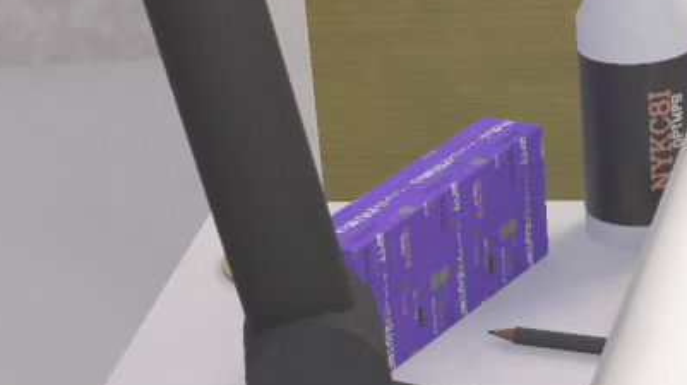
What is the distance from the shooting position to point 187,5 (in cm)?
73.0

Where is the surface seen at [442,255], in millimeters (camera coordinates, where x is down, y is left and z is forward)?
(34, -53, 1159)

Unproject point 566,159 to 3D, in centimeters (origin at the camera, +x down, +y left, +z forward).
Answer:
(-2.5, -17.2, 167.5)

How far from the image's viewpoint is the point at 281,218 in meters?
0.76

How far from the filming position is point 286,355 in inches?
30.46

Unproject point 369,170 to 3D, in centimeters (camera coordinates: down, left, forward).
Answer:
(-1.8, -2.0, 171.1)

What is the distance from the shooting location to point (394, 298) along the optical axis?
1126mm

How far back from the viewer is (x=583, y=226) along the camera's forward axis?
128.7 cm

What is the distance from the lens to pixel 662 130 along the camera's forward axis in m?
1.22

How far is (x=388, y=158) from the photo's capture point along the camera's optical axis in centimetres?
170.4

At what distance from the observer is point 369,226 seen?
1.11 metres

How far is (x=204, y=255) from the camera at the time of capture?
4.254 feet
